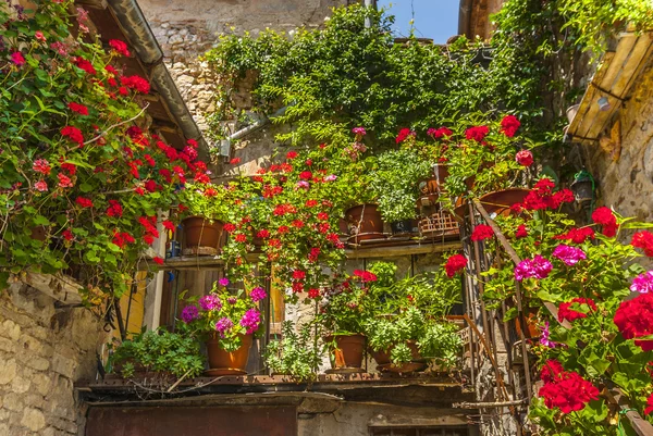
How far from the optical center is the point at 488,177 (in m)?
5.66

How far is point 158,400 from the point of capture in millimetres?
5332

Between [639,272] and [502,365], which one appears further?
[502,365]

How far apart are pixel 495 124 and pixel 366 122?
182 centimetres

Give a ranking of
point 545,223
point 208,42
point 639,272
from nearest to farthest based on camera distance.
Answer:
point 639,272
point 545,223
point 208,42

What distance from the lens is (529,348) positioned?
4.20m

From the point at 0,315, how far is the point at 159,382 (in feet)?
4.64

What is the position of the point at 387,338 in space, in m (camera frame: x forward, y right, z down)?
(5.25, 0.52, 1.01)

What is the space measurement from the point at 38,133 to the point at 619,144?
4.31m

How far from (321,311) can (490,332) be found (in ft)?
5.53

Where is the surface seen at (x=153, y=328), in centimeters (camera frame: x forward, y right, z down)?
(692, -190, 122)

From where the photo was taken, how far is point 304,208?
238 inches

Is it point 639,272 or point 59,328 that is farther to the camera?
point 59,328

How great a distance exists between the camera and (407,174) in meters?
6.72

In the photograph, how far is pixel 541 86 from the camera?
6.80 m

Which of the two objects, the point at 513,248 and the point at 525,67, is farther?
the point at 525,67

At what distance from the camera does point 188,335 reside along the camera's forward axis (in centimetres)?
550

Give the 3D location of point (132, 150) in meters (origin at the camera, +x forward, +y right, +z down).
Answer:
(4.87, -1.51, -0.52)

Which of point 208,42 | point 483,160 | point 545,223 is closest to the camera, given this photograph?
point 545,223

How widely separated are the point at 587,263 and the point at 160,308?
5010 mm

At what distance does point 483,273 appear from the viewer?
4.37 metres

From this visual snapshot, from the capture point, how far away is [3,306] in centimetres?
441

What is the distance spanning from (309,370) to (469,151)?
249cm
